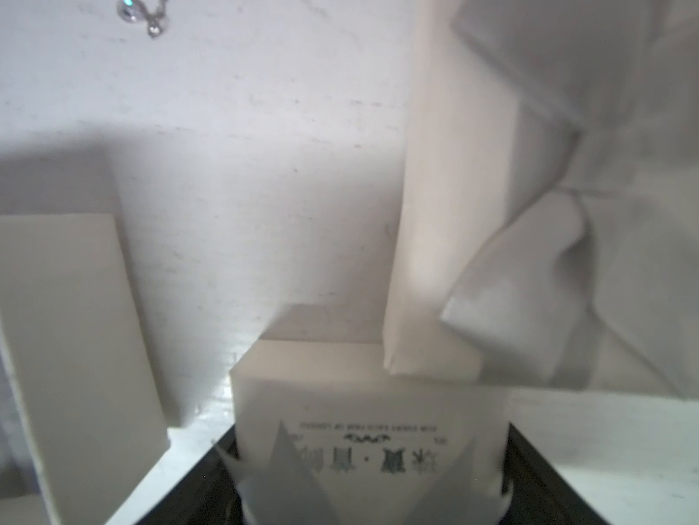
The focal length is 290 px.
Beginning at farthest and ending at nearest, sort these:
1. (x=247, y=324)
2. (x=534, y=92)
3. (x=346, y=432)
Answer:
(x=247, y=324) > (x=346, y=432) > (x=534, y=92)

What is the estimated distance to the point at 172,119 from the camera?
8.4 cm

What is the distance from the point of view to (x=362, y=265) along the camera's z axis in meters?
0.087

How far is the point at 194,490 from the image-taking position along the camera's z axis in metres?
0.069

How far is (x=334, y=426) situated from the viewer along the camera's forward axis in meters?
0.071

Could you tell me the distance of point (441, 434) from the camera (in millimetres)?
70

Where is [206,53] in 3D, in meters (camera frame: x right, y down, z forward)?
(-0.037, -0.052, 0.081)

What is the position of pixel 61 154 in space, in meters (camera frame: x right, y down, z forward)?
(-0.080, -0.028, 0.088)

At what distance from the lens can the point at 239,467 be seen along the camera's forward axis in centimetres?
7.5

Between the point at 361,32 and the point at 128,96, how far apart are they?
0.213 feet

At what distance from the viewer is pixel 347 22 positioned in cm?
7.7

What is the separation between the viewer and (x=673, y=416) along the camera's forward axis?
0.290 ft

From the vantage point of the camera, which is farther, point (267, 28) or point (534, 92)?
point (267, 28)

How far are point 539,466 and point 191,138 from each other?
12.0 cm

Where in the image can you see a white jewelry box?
[365,391]

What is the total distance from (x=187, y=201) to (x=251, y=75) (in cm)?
3.7

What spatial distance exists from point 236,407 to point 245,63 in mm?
82
